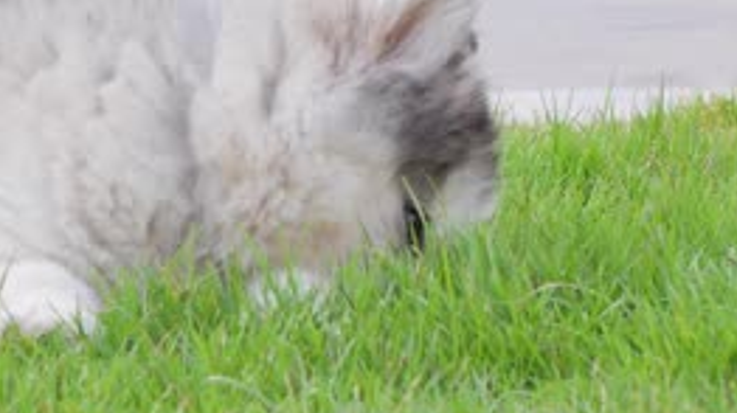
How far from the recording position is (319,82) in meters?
3.37

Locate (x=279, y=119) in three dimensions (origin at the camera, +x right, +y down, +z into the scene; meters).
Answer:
(-0.10, -0.10, 3.36)

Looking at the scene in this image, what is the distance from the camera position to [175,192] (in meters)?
3.39

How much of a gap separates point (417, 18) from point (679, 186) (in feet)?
2.56

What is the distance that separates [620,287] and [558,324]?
22 cm

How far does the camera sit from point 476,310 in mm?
3316

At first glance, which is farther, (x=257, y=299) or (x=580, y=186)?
(x=580, y=186)

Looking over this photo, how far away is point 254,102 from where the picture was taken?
3.37 metres

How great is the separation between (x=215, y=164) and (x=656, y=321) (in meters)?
0.52

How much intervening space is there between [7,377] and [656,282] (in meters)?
0.84

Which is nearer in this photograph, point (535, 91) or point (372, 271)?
point (372, 271)

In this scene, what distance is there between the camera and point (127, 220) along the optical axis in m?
3.41

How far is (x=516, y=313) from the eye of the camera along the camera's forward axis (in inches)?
131

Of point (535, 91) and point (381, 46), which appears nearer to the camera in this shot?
point (381, 46)

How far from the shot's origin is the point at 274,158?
336 cm

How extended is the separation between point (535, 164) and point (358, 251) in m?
0.88

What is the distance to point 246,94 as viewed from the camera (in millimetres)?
3377

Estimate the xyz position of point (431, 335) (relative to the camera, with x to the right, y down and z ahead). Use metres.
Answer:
(0.07, 0.14, 3.28)

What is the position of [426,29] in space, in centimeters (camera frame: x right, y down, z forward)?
(7, -20, 345)

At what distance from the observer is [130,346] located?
10.8 feet

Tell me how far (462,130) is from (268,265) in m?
0.28

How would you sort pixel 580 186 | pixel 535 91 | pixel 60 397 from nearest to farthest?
pixel 60 397
pixel 580 186
pixel 535 91

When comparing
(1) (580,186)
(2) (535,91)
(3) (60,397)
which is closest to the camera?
(3) (60,397)
